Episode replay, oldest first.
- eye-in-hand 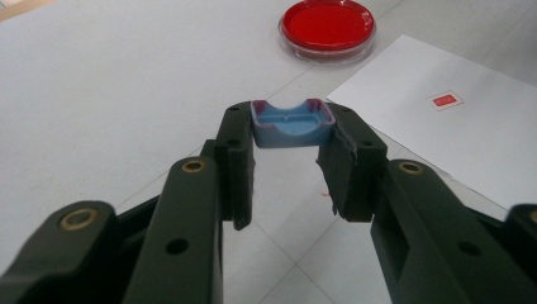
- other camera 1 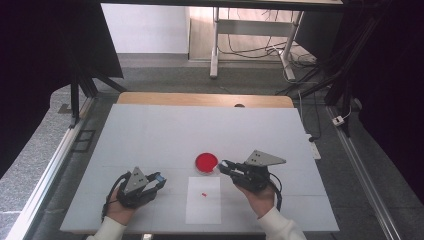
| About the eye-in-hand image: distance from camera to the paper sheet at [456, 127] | 0.175 m |
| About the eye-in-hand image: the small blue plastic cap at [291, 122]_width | 0.012 m |
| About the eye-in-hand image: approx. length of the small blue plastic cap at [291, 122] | 0.023 m |
